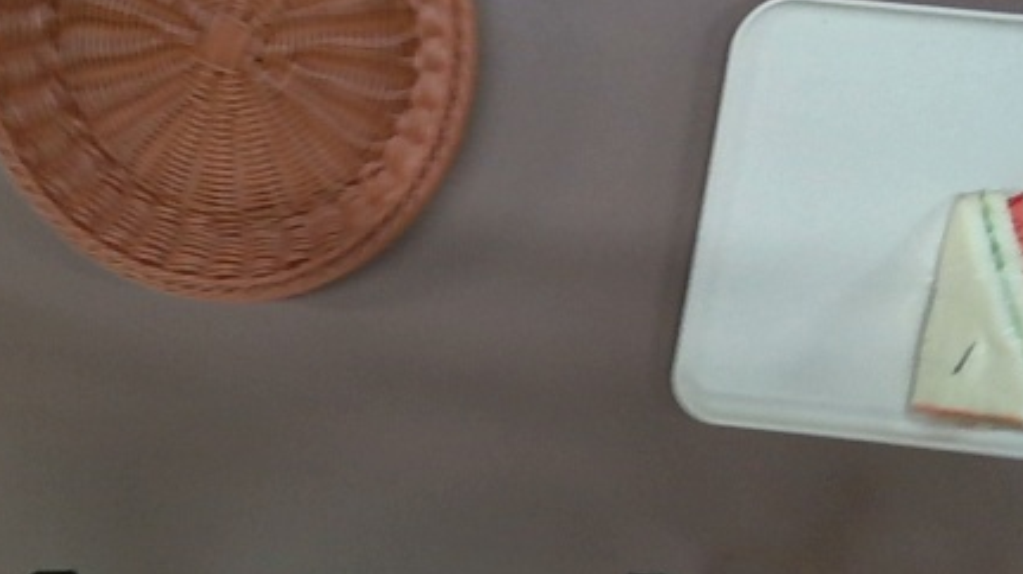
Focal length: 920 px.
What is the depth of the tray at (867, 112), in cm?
56.8
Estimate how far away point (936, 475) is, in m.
0.603
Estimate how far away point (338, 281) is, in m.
0.596
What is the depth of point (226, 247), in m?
0.566
